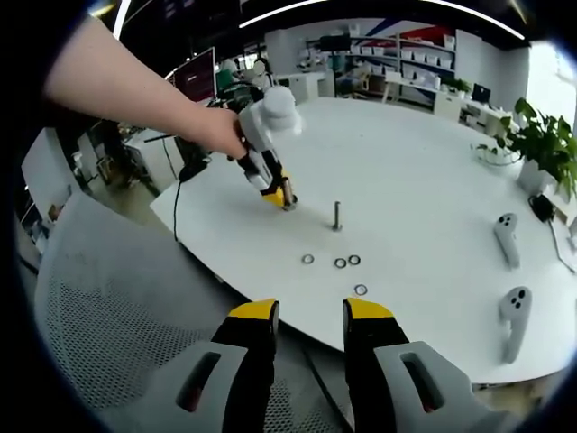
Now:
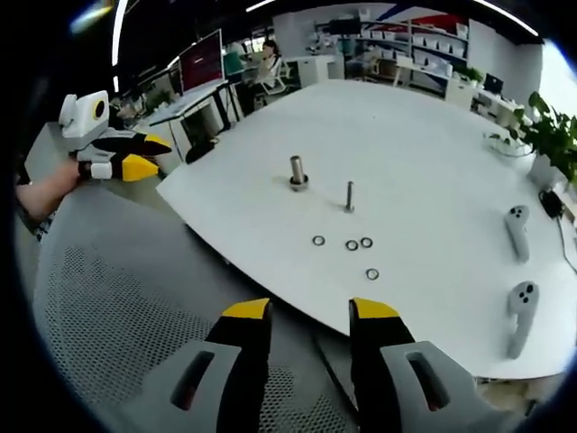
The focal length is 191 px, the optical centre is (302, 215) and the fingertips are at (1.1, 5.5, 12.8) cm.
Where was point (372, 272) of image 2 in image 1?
[360, 288]
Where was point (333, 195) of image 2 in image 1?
[321, 214]
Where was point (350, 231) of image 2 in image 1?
[338, 249]
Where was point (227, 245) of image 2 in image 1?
[219, 264]
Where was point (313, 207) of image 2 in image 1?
[302, 227]
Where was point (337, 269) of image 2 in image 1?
[326, 286]
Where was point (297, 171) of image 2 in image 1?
[286, 192]
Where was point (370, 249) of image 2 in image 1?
[358, 266]
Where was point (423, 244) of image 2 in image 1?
[411, 258]
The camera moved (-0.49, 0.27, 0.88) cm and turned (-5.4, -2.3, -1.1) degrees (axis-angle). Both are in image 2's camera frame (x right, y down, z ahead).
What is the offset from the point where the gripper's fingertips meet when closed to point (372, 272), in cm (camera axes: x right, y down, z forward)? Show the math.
Same point in image 1: (360, 288)
Lens distortion: small
With the camera's turn undone = (360, 288) rotated by (5.4, 2.3, 1.1) degrees = (365, 270)
Shift in x = 365 - 372 = -7 px, too small to triangulate
Depth ≈ 24.4 cm
Right of the camera ≈ 9.6 cm
Down from the camera ≈ 7.8 cm
Offset = (right, down, depth) - fingertips = (9.6, 7.8, 24.4) - (1.1, 5.5, 12.8) = (8.5, 2.3, 11.6) cm
Between the fingers? no
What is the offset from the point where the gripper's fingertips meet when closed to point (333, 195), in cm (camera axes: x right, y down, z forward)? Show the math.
Same point in image 1: (321, 214)
Lens distortion: small
With the camera's turn undone = (321, 214) rotated by (5.4, 2.3, 1.1) degrees = (329, 196)
Shift in x = 329 - 333 = -4 px, too small to triangulate
Depth ≈ 34.4 cm
Right of the camera ≈ 5.5 cm
Down from the camera ≈ -3.8 cm
Offset = (right, down, depth) - fingertips = (5.5, -3.8, 34.4) - (1.1, 5.5, 12.8) = (4.4, -9.3, 21.6) cm
Between the fingers? no
